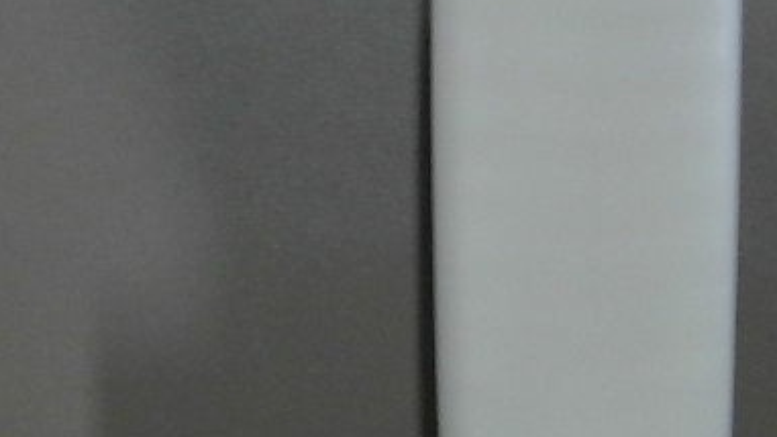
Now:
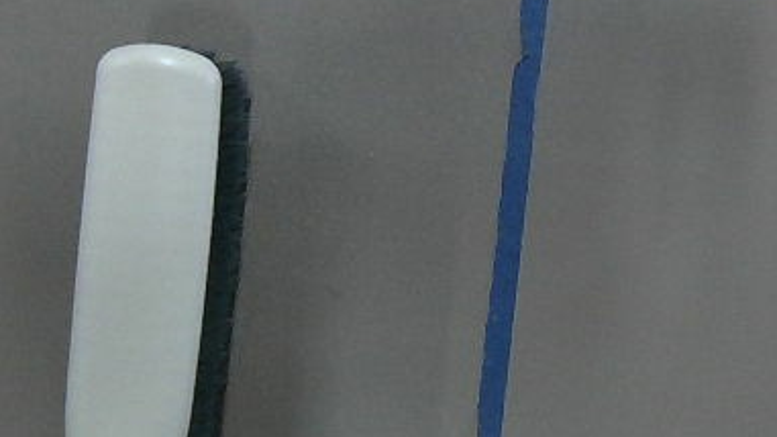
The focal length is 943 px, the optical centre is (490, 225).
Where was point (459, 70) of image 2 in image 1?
out of view
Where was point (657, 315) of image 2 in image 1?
out of view
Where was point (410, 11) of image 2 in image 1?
out of view
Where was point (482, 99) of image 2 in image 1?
out of view
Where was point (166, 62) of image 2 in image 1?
out of view
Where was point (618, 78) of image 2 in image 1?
out of view
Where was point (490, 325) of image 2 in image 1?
out of view
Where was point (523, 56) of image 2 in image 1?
out of view
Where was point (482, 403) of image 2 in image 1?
out of view
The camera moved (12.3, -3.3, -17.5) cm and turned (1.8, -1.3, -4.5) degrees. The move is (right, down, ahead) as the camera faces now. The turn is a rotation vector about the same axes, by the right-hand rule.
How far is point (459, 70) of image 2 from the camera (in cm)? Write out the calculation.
In image 1: out of view, so can't triangulate
Depth ≈ 35.0 cm
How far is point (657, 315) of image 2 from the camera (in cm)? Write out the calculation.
In image 1: out of view, so can't triangulate
Depth ≈ 35.5 cm
